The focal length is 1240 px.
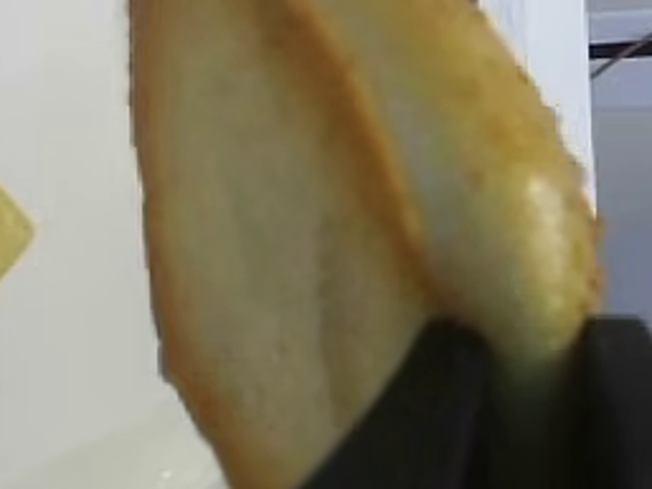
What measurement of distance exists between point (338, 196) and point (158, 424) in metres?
0.226

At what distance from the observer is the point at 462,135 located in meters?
0.112

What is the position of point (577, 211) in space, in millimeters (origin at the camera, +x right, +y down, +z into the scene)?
(24, -3, 115)

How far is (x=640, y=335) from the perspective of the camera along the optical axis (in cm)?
11.2

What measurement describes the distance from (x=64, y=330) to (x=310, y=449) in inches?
6.90

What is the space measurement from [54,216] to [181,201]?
0.154m

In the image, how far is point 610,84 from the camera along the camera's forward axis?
1.281 metres

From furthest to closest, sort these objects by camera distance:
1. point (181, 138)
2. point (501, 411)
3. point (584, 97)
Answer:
point (584, 97), point (181, 138), point (501, 411)

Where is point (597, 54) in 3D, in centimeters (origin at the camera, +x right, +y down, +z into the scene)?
(28.3, -20.0, 127.5)

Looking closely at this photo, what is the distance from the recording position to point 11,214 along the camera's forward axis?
0.211 m

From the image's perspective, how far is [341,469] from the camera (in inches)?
3.52

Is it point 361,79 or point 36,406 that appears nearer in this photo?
point 361,79

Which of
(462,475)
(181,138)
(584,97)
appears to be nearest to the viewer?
(462,475)

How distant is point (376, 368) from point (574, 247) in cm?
2.4

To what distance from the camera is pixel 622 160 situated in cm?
180.4

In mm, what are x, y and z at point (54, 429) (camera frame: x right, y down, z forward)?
(-61, 42, 301)

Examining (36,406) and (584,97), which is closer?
(36,406)

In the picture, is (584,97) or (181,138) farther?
(584,97)

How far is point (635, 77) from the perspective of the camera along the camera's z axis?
1259 mm

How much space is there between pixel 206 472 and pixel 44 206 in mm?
98

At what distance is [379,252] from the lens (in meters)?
0.117

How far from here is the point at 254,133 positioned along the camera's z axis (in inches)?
5.24
